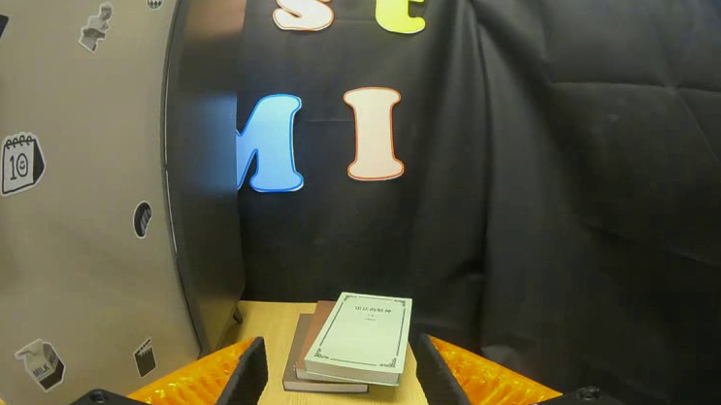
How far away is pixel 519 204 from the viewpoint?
69.7 centimetres

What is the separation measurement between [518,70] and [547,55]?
102mm

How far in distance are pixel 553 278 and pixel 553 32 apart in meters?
0.723

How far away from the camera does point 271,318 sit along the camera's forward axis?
2.327 ft

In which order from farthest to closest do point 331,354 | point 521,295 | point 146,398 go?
point 521,295
point 331,354
point 146,398

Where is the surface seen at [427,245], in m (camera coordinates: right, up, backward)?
(0.184, -0.132, -0.821)

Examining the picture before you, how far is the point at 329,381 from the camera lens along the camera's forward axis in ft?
1.567

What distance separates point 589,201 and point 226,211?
2.605 ft

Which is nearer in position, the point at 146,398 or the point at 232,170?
the point at 146,398

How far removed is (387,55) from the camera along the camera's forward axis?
30.52 inches

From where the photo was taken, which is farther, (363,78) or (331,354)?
(363,78)

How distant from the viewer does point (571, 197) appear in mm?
607

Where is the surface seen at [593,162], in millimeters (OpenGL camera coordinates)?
(526, 108, -547)

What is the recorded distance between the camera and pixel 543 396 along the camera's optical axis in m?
0.075

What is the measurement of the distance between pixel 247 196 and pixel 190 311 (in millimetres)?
448

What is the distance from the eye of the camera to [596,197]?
21.44 inches

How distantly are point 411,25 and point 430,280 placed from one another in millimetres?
845

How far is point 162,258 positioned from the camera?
1.079ft

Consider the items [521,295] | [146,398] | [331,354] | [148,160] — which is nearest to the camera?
[146,398]

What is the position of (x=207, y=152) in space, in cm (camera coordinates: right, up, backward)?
(-25.7, 9.8, -47.0)

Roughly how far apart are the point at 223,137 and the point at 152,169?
0.269 metres

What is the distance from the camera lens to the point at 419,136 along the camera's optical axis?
2.627 ft
